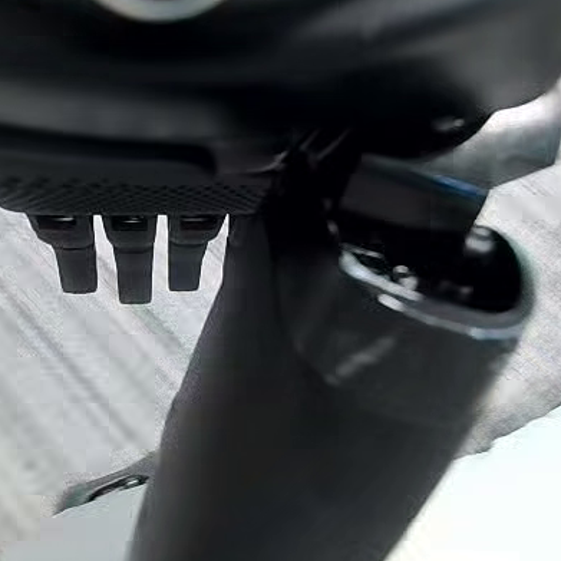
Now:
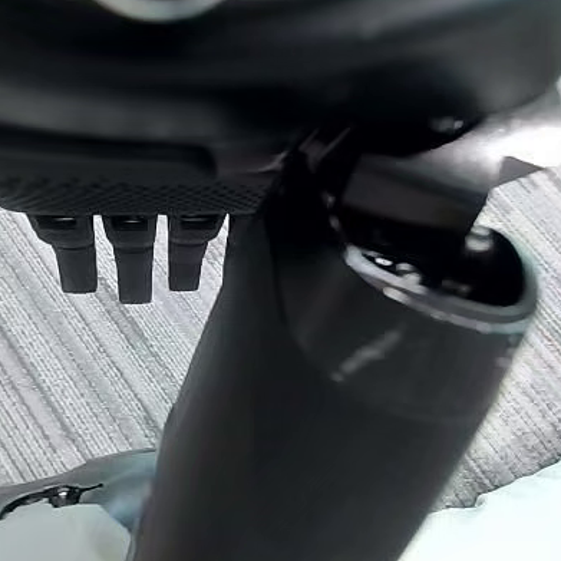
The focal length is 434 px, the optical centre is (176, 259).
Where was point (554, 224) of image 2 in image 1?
[541, 185]
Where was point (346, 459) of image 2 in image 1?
on the gripper
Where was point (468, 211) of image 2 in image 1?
on the gripper
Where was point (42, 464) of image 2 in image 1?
[110, 459]
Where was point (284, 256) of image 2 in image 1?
on the gripper
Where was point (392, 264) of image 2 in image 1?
on the gripper
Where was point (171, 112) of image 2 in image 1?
on the gripper
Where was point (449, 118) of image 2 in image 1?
on the gripper
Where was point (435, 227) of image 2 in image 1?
on the gripper
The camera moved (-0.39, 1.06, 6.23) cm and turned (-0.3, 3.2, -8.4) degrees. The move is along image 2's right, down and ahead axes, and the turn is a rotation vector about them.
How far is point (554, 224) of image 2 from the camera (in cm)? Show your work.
Match in image 1: (541, 185)
Lens distortion: small
Corrected for the turn = (541, 185) rotated by (0.3, -3.2, 8.4) degrees = (508, 236)
Disparity in x = 508 - 554 = -46 px
Pixels from centre = 508 - 176 = 332 px
Depth = (focal length * move right - pixels from centre * move ahead) / disparity = (434 * (-0.39) - 332 * 6.23) / (-46) = (-169.26 - 2068.36) / (-46) = -2237.62 / (-46) = 48.6 cm
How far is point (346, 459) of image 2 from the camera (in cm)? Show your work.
Match in image 1: it moves with the camera, so can't triangulate
Estimated depth: about 7.3 cm
